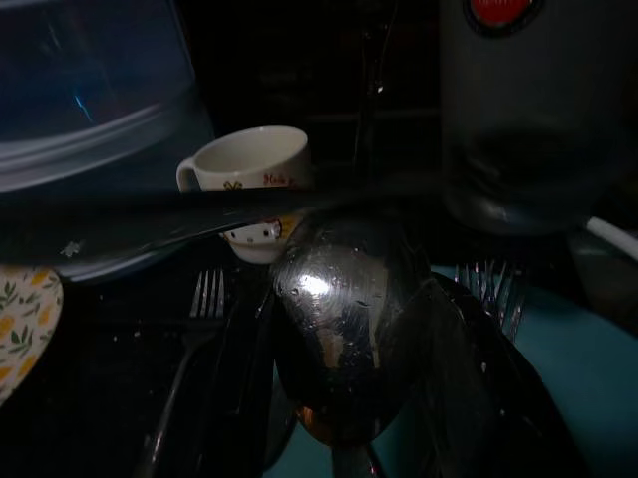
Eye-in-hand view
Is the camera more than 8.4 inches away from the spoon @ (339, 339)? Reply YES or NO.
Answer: NO
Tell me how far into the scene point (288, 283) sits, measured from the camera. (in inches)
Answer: 3.7
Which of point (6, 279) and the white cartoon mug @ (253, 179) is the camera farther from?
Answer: point (6, 279)
